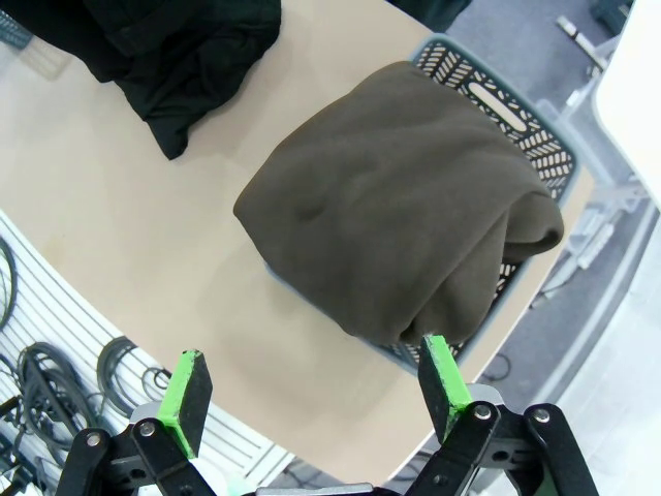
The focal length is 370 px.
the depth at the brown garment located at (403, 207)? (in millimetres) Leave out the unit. 240
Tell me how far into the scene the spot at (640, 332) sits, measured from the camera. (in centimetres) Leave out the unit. 117.1
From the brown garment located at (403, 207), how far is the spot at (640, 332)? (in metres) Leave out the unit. 1.599
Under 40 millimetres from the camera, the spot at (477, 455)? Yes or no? No
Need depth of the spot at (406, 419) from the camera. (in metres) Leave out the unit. 0.486
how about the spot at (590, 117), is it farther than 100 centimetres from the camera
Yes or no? Yes
